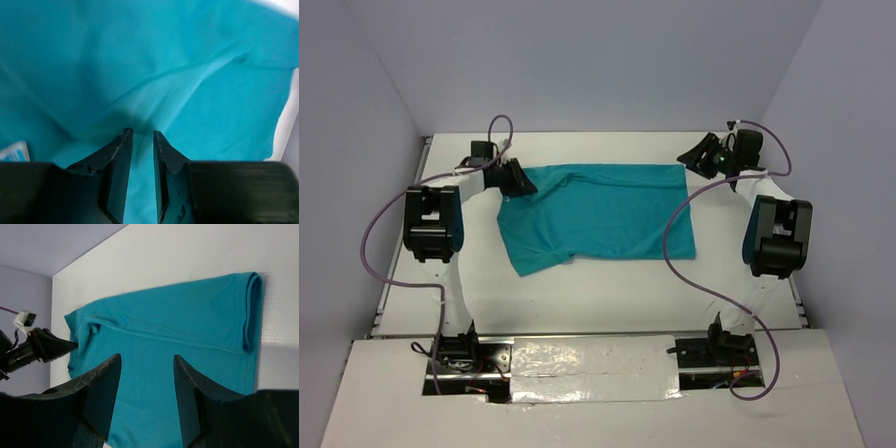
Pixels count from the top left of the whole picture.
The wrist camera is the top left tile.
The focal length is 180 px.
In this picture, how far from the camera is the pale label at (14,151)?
11.3 cm
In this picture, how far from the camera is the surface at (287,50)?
37.3 cm
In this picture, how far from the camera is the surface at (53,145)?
12.8 cm
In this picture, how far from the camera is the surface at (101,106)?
14.3 cm
